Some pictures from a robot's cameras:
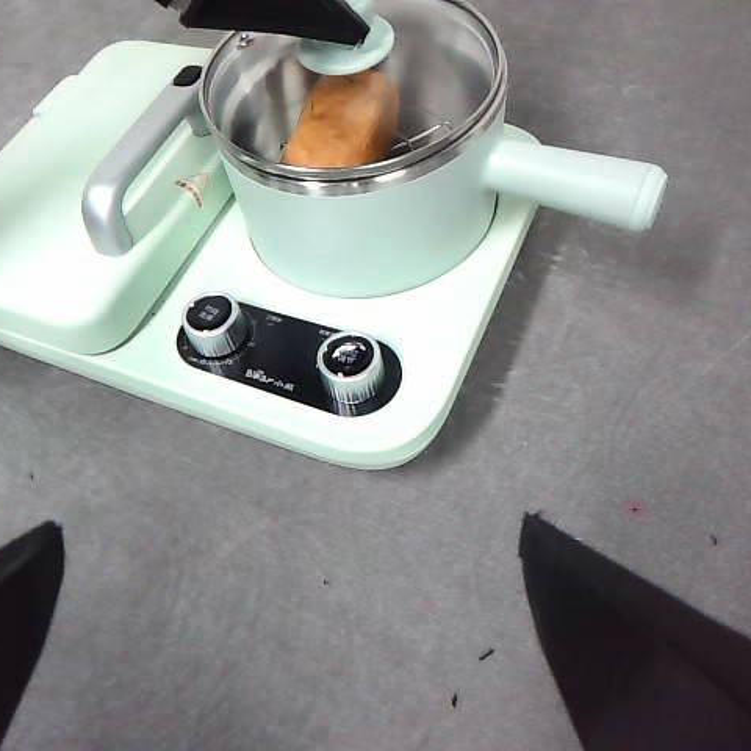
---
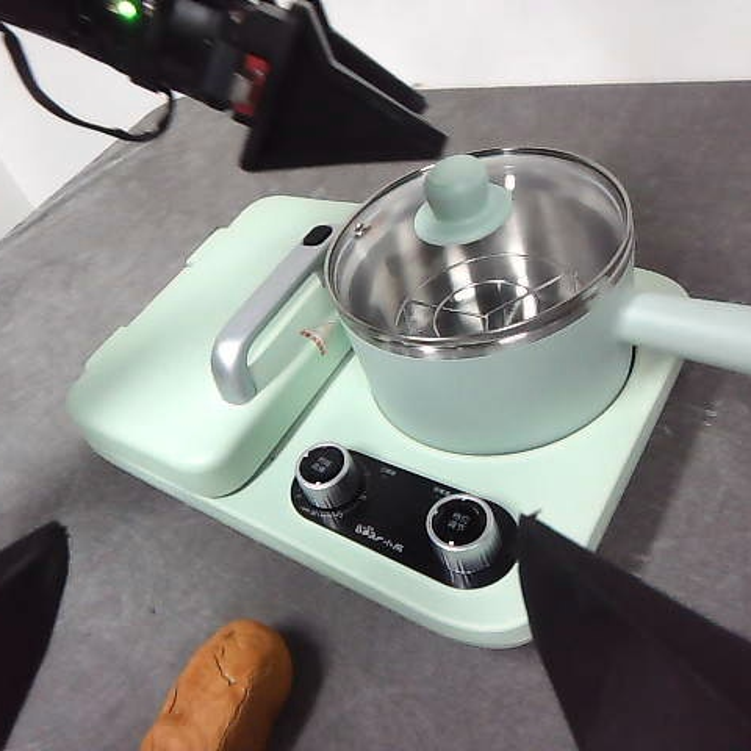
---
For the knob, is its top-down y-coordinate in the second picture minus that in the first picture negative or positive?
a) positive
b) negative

a

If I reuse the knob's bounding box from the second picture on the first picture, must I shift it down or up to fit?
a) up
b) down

a

